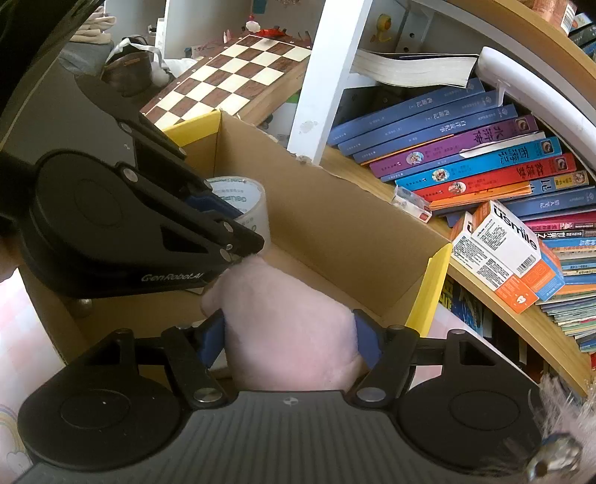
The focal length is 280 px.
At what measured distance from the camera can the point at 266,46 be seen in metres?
0.317

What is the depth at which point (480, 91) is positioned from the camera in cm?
22.1

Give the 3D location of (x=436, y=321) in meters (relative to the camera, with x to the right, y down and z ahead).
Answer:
(0.169, 0.084, 0.278)

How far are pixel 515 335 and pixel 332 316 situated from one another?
0.490 m

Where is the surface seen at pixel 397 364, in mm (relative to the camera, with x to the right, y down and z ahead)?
(30, 32, 68)

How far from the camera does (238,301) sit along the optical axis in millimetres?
125

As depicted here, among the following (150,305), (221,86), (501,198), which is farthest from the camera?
(221,86)

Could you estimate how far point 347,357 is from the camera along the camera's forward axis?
0.112 m

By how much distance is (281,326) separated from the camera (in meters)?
0.114

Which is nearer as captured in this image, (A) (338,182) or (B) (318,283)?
(A) (338,182)

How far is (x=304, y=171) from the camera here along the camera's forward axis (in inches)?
8.69

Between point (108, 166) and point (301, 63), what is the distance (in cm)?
31.3

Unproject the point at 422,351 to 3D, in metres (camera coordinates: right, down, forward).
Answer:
(0.043, 0.034, 0.079)

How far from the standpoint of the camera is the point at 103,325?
19.8 centimetres

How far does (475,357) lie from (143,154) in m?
0.158

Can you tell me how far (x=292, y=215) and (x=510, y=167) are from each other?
0.870 feet

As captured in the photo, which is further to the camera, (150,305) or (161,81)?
(161,81)

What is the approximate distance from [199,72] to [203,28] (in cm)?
28.6

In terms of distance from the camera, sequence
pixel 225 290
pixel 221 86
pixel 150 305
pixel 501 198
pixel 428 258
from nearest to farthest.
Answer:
pixel 225 290
pixel 428 258
pixel 150 305
pixel 501 198
pixel 221 86

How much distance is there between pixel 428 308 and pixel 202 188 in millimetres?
144

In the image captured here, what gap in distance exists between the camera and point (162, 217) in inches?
3.61

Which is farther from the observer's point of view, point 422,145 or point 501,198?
point 422,145

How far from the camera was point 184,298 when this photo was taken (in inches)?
9.19
